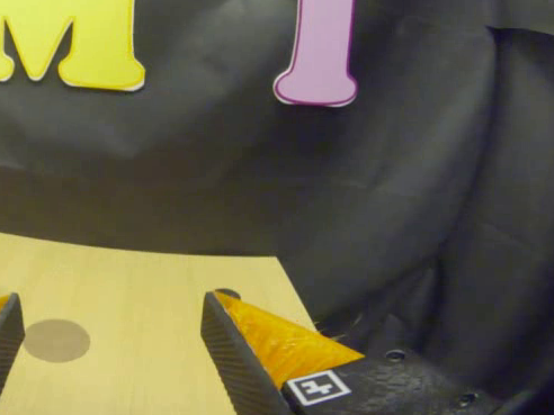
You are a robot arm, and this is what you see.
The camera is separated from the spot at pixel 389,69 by 24.0in.
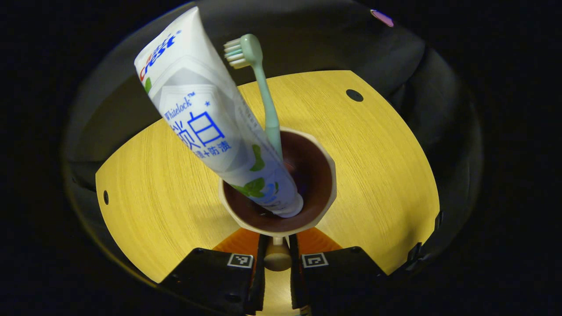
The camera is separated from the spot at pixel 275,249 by 3.2in.
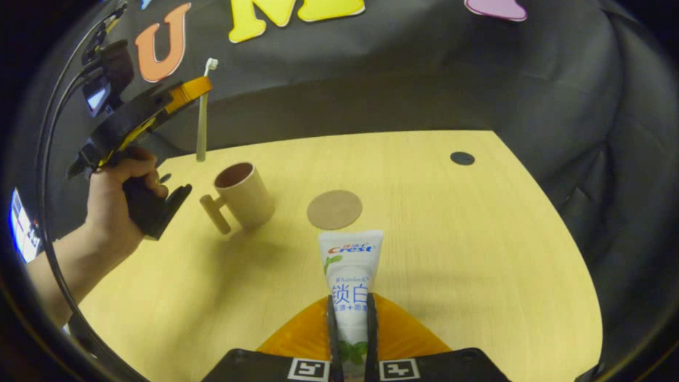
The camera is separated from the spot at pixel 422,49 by 15.3in.
